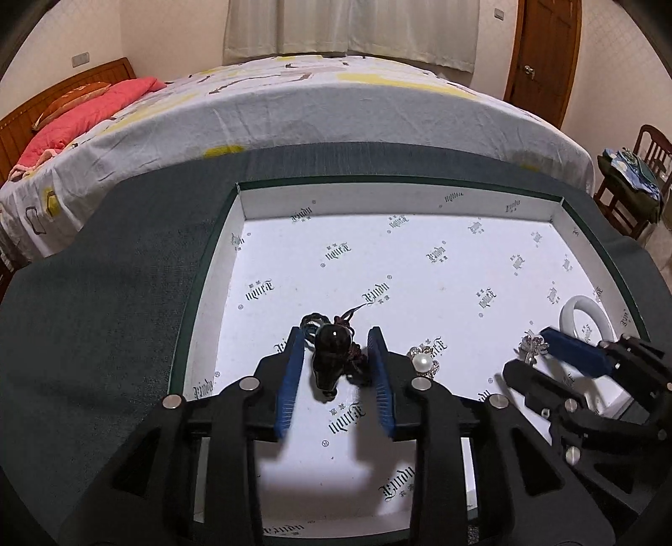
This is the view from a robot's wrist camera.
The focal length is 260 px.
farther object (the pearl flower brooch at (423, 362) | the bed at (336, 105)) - The bed.
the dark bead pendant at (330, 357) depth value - 109 mm.
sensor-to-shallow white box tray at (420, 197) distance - 197 mm.
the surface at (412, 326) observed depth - 142 mm.
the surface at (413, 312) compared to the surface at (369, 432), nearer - The surface at (369, 432).
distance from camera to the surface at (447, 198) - 197 mm.
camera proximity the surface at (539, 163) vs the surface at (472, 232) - The surface at (472, 232).
